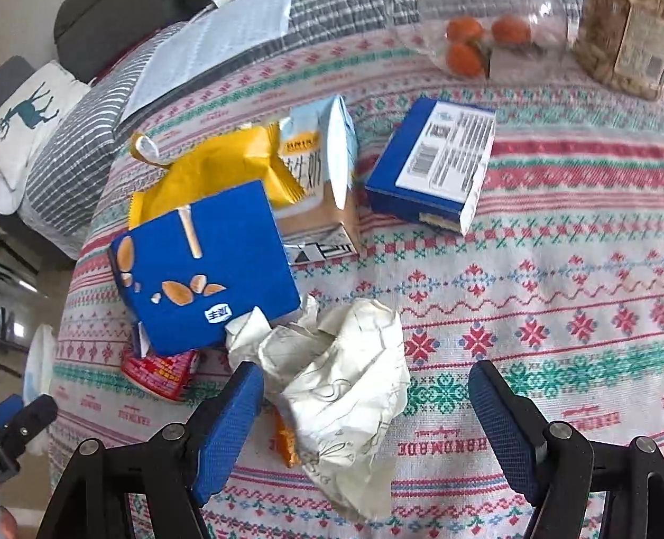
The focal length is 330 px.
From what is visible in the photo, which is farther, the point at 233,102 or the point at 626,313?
the point at 233,102

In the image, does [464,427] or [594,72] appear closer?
[464,427]

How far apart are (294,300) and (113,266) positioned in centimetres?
10.6

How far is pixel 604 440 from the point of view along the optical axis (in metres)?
0.10

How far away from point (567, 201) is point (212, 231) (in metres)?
0.20

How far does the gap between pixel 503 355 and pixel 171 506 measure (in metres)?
0.14

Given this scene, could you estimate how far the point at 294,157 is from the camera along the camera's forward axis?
0.20 meters

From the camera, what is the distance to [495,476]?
10.8 cm

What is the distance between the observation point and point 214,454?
0.07 meters

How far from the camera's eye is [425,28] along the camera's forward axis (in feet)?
0.74

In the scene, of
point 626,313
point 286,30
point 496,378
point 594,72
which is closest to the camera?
point 496,378

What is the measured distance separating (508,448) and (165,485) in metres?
0.09

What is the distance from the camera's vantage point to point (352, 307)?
0.12 meters

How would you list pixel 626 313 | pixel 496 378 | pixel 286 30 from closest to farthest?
pixel 496 378, pixel 626 313, pixel 286 30

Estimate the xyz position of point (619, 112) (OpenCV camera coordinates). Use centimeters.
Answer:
(23.5, -13.7, 16.9)

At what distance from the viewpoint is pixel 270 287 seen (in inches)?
6.38

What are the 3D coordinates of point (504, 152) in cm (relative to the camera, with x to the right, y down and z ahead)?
(11.2, -7.9, 18.5)

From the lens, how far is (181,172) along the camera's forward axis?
183mm

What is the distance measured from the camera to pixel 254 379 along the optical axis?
0.351 ft

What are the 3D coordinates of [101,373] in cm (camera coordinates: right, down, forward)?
(-20.5, 8.7, 22.4)

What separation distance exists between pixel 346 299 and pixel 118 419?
0.679 feet

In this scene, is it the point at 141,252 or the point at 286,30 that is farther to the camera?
the point at 286,30

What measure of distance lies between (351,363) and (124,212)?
332 millimetres
